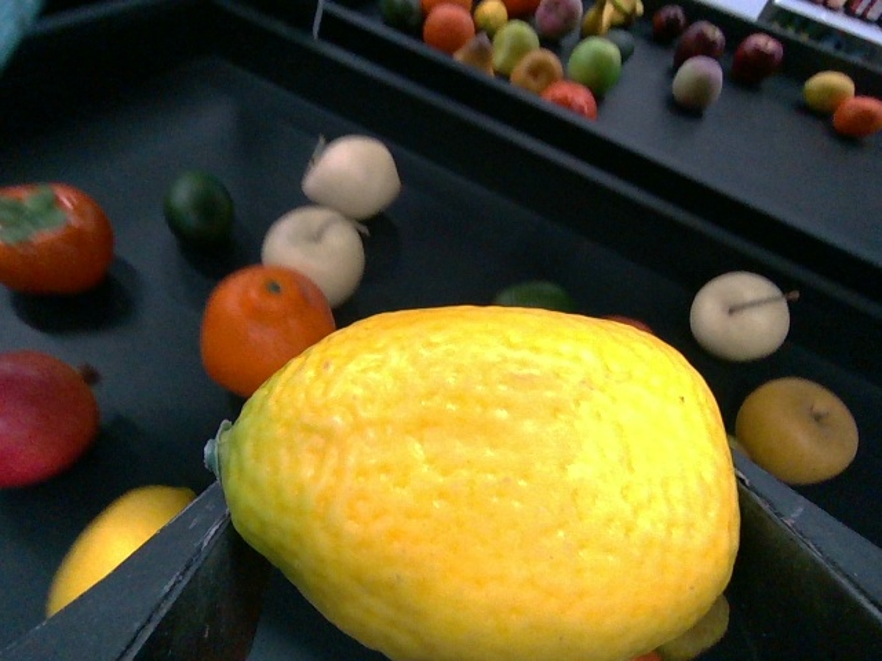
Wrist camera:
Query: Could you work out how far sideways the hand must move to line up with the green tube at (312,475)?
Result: not in the image
Query: is there a lemon here
(yes/no)
Result: yes
